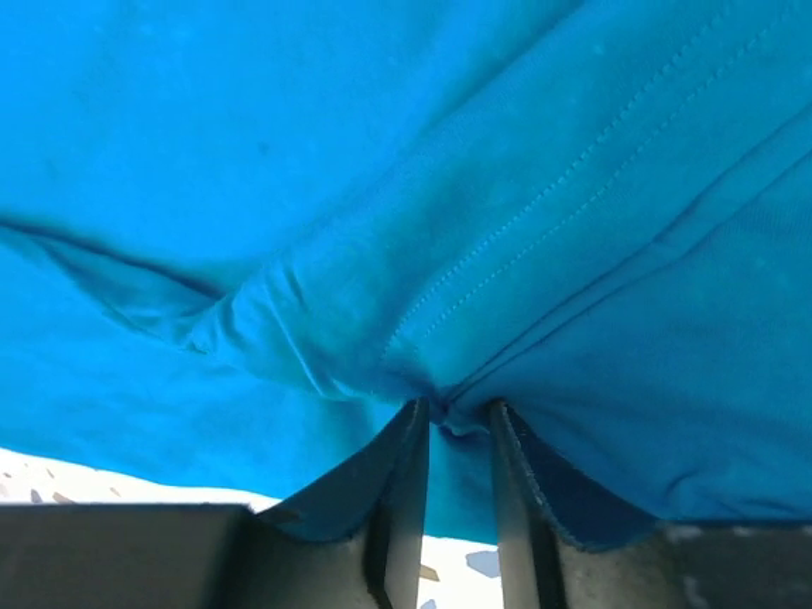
Q1. What's the sideways correction so the jaws line up with the teal cloth at x=424, y=142 in millimetres? Format: JSON Positive means right.
A1. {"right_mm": -8}

Q2. Approach-axis distance from fingertips to the teal cloth at x=424, y=142, please. Measure in millimetres. Format: JSON
A2. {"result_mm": 37}

